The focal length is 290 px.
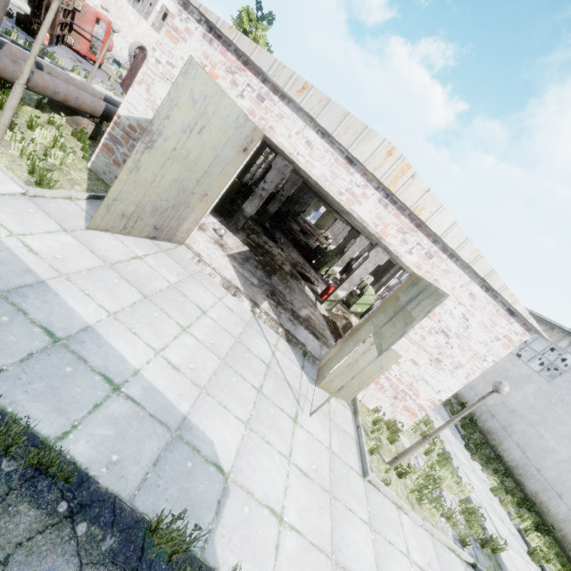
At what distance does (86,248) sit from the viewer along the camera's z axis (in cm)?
563

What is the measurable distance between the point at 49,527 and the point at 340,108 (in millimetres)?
8475

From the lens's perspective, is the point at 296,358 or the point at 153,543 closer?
the point at 153,543

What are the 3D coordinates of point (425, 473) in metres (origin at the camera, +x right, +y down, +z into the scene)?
(3.74, 5.03, 7.65)

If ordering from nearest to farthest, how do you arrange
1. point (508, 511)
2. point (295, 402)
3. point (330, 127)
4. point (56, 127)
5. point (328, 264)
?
point (295, 402) → point (330, 127) → point (56, 127) → point (508, 511) → point (328, 264)

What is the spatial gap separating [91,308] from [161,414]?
2091 millimetres

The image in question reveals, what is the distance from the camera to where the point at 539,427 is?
602 inches

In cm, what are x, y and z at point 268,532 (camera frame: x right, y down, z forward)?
(-22, 334, 387)

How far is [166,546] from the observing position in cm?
295

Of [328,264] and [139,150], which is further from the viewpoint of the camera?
[328,264]

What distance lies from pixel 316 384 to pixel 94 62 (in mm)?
28916

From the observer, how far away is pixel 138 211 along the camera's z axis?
649 centimetres

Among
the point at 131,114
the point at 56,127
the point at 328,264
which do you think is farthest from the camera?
the point at 328,264

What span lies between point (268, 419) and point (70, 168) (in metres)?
8.07

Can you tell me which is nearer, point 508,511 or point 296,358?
point 296,358

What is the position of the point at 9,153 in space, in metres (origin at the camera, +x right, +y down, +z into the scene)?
(-6.00, -2.86, 6.20)

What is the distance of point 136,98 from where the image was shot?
7.66 metres

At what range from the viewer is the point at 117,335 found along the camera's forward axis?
4.57 metres

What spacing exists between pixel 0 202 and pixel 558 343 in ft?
84.4

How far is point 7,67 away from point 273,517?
35.8 ft

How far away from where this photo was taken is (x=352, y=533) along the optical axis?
4855mm

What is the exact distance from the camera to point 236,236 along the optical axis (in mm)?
13039

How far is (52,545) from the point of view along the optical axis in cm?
247
